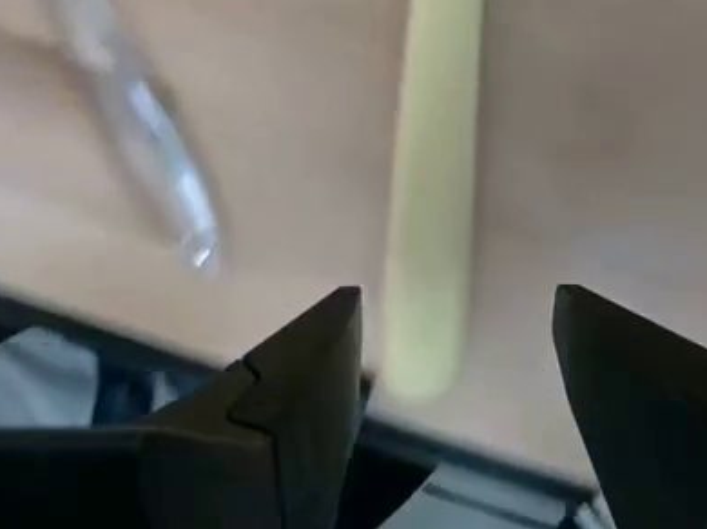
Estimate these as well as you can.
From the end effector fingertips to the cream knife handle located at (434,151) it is 0.03 metres.
